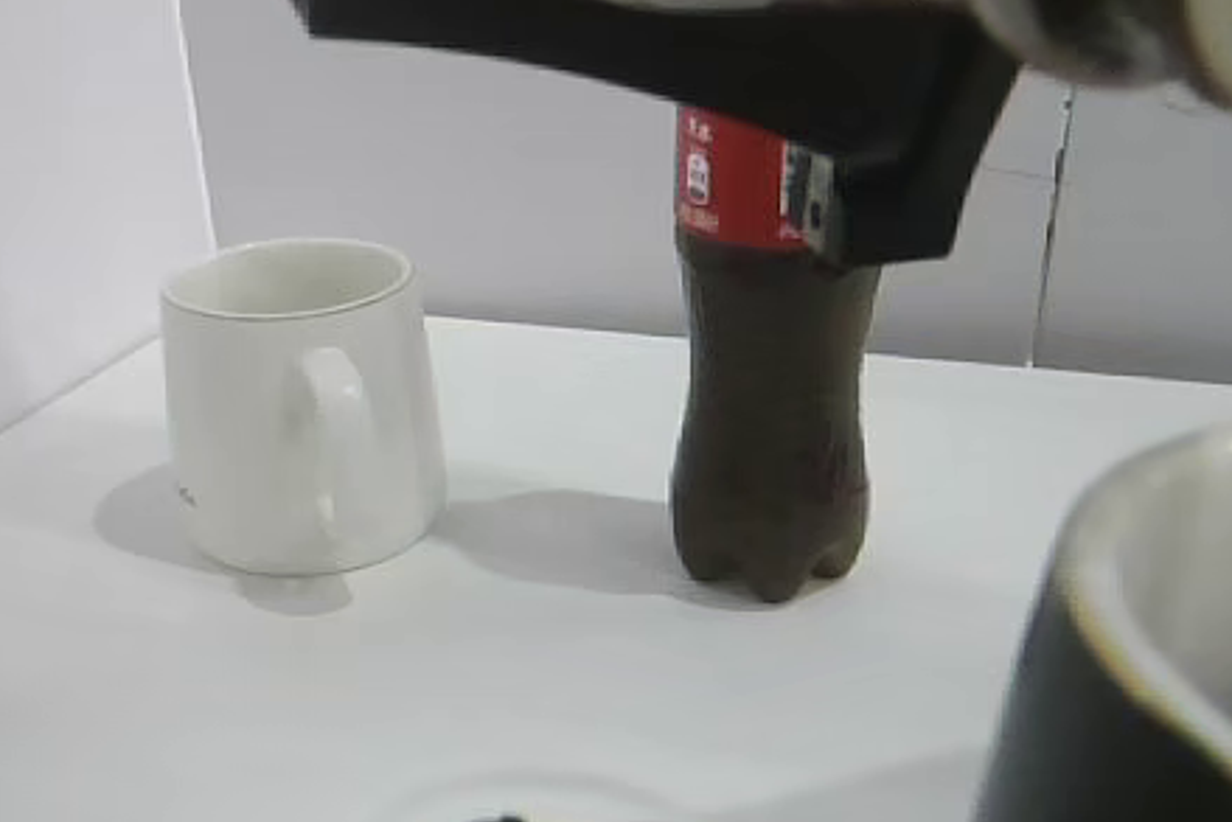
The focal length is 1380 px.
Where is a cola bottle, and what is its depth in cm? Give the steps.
Pixel: (773, 475)
Endpoints: (693, 355), (859, 358)
Size in the image = √((859 - 693)² + (358 - 355)²) = 166 px
True size ≈ 4.8 cm
Distance from the camera = focal length × true size / size in the image = 1380 × 4.8 / 166 = 39.9 cm
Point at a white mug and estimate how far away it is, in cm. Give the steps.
Pixel: (298, 368)
Endpoints: (172, 423), (434, 391)
Size in the image = √((434 - 172)² + (423 - 391)²) = 264 px
True size ≈ 8.5 cm
Distance from the camera = focal length × true size / size in the image = 1380 × 8.5 / 264 = 44.4 cm
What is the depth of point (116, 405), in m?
0.57
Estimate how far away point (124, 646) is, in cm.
41.3
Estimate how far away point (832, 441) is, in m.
0.41
